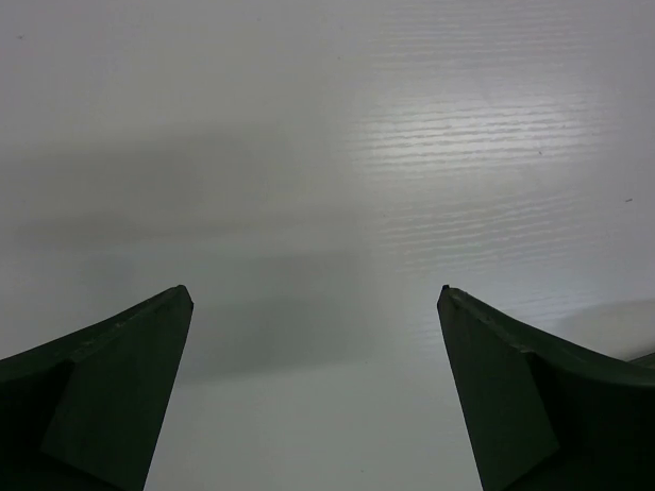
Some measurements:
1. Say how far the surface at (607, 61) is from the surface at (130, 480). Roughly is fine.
It's about 28 cm.
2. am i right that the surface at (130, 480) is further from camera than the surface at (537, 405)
Yes
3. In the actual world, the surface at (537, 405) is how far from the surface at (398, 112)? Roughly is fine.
It comes to 17 cm.
